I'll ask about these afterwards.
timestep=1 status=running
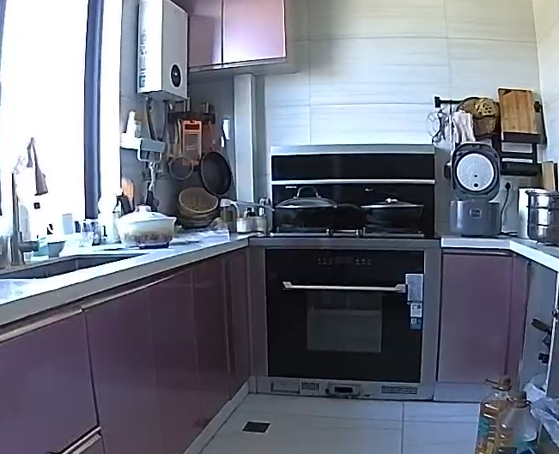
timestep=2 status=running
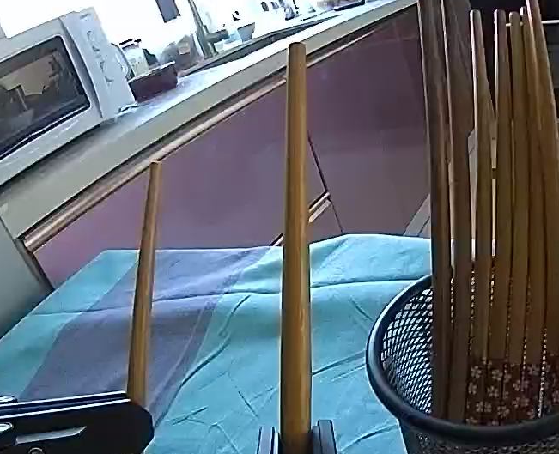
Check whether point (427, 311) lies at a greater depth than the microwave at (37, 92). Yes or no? No
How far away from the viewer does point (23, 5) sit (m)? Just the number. 1.37
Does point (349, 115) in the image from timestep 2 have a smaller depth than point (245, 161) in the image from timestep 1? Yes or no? Yes
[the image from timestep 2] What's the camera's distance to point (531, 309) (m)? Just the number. 0.18
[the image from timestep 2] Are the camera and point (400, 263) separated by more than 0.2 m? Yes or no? Yes
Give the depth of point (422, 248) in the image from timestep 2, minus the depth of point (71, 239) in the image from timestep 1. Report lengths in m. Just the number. -1.65
